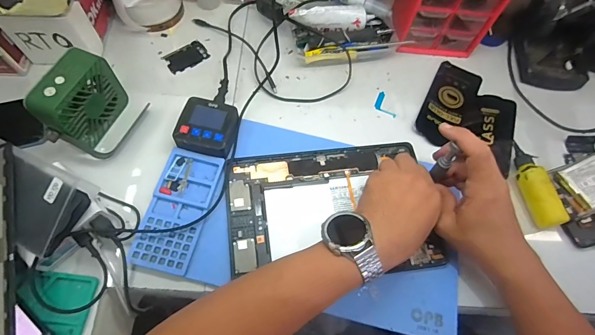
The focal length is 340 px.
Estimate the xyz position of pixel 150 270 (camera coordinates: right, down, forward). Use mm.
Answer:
(-166, 116, 390)

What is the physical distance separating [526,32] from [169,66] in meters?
0.564

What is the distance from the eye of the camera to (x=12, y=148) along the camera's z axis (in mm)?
399

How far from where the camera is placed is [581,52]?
53.6cm

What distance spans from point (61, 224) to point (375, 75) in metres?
0.455

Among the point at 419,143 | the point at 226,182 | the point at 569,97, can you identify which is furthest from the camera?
the point at 569,97

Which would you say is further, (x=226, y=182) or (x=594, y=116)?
(x=594, y=116)

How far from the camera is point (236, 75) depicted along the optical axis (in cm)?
52.6

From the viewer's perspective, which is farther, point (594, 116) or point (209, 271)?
point (594, 116)

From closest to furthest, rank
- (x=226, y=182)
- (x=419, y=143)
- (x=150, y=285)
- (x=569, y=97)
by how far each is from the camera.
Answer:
(x=150, y=285) < (x=226, y=182) < (x=419, y=143) < (x=569, y=97)

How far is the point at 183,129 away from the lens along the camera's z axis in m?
0.437

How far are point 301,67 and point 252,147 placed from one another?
0.166 meters

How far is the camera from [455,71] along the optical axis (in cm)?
56.3

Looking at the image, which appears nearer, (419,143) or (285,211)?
(285,211)

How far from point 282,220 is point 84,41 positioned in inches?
14.56

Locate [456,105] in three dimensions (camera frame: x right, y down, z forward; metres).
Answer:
(0.243, -0.095, 0.529)

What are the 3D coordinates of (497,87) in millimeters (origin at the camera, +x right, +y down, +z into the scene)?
(319, -127, 550)

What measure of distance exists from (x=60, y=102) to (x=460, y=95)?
54.0 centimetres

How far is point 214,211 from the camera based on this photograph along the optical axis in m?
0.422

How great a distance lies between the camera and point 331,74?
1.740ft

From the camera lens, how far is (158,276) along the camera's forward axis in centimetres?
38.9

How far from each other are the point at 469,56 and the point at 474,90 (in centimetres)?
7.3

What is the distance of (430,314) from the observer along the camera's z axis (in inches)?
15.46
